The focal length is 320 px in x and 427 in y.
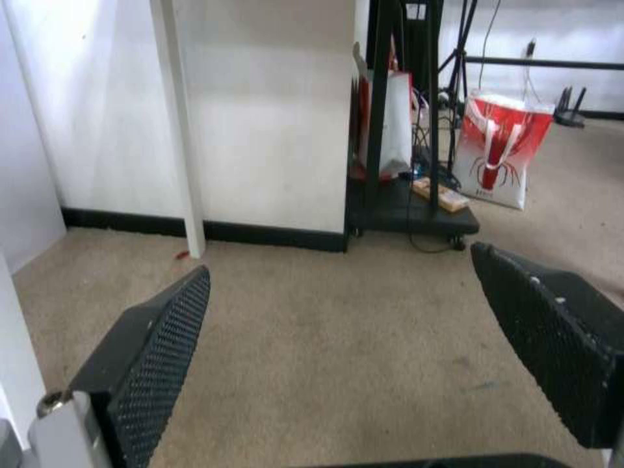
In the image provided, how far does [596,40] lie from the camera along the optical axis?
7.771 feet

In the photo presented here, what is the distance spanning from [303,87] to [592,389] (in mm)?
790

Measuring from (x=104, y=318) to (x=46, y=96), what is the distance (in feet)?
1.696

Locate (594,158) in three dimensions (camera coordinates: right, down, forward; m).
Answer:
(1.573, -0.348, 1.753)

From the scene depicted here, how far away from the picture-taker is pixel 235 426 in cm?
53.3

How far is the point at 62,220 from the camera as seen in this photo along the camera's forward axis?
95.2 centimetres

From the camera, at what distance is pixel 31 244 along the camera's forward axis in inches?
33.84

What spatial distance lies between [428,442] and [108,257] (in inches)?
34.56

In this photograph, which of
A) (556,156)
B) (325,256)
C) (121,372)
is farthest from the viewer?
(556,156)

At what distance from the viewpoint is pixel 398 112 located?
100.1 cm

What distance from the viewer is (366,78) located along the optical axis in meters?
1.002

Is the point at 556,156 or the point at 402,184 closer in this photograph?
the point at 402,184

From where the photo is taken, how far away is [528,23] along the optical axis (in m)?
2.378

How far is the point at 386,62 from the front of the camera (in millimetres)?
852

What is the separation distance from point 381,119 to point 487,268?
0.861 m

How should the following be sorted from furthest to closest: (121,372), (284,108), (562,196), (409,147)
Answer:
(562,196), (409,147), (284,108), (121,372)

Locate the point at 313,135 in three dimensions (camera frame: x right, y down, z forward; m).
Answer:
(0.003, -0.207, 0.828)

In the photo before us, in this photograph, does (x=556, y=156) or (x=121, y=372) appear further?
(x=556, y=156)

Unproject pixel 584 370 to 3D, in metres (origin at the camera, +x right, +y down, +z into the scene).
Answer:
(0.058, 0.021, 0.068)

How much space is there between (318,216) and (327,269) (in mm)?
120

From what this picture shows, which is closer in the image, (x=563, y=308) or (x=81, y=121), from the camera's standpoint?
(x=563, y=308)

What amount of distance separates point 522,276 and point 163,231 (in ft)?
3.372

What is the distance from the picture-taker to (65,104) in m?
0.858
